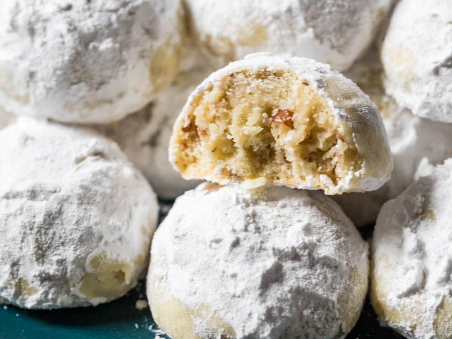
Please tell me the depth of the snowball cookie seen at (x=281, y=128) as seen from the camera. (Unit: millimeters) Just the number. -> 255
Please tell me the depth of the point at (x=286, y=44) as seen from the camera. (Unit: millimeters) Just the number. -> 274
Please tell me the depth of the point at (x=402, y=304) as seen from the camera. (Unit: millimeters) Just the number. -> 252
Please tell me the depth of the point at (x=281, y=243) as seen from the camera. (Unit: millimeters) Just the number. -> 250
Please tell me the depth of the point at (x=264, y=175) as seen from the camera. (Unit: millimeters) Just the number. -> 257
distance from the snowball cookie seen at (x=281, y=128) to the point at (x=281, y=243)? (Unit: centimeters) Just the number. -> 2.0
